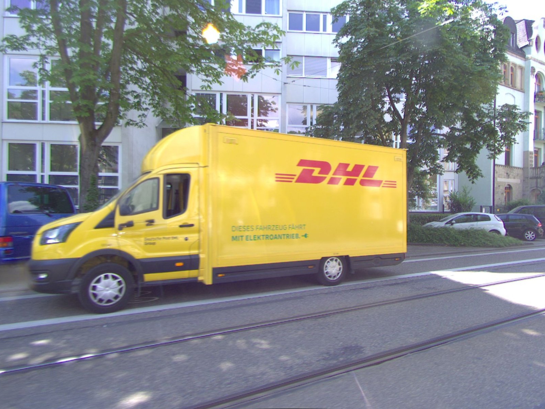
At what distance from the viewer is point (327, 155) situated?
6.56m

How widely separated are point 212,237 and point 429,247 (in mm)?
9830

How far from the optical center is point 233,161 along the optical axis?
5706mm

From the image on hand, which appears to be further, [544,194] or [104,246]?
[544,194]

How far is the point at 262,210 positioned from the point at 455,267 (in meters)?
5.68

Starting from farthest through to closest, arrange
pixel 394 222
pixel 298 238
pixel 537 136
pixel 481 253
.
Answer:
pixel 537 136, pixel 481 253, pixel 394 222, pixel 298 238

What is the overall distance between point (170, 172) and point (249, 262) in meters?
1.91

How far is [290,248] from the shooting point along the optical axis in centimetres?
614

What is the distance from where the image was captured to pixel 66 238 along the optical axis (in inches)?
188

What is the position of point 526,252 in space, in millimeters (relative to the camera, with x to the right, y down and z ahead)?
(9069, 1645, 11438)

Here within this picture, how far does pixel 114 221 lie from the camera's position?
5.02 meters

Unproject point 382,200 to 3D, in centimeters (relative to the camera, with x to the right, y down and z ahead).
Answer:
(241, -8, 719)

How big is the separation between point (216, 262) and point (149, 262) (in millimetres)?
1015

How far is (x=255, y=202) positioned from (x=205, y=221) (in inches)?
36.3

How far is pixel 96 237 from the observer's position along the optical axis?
487 cm

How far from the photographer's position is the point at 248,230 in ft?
19.0

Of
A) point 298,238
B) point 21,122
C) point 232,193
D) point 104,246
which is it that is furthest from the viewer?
point 21,122

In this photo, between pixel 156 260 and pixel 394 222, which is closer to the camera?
pixel 156 260

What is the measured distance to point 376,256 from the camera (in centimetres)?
722

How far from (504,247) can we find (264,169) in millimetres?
12339

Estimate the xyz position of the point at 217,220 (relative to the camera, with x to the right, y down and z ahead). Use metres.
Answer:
(-0.89, 0.25, 5.58)

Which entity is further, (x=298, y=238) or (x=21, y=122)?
(x=21, y=122)

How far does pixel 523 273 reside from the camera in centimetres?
747
